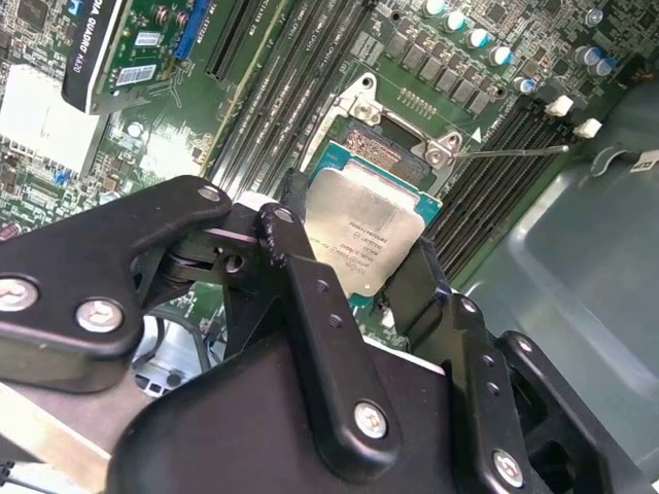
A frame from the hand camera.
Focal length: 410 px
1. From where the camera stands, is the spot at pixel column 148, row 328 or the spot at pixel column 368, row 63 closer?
the spot at pixel column 368, row 63
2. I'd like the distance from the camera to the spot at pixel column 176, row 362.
~30.6 cm
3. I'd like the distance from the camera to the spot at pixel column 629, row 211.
~18.2 cm
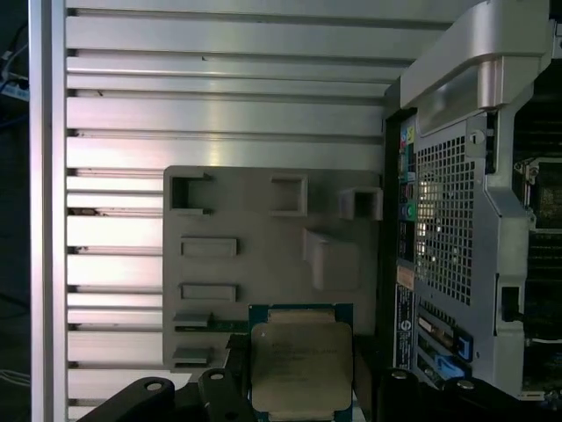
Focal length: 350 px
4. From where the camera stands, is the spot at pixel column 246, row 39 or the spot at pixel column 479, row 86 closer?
the spot at pixel column 479, row 86
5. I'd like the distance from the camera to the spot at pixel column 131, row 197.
~34.9 cm
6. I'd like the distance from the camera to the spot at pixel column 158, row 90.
~34.6 cm
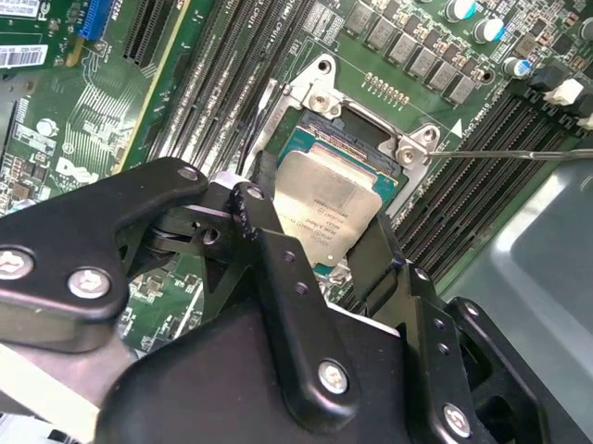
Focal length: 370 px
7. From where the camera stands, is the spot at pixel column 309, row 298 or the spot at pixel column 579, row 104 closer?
the spot at pixel column 309, row 298
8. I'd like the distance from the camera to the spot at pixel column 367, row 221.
~14.5 cm
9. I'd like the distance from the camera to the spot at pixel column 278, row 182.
~13.7 cm
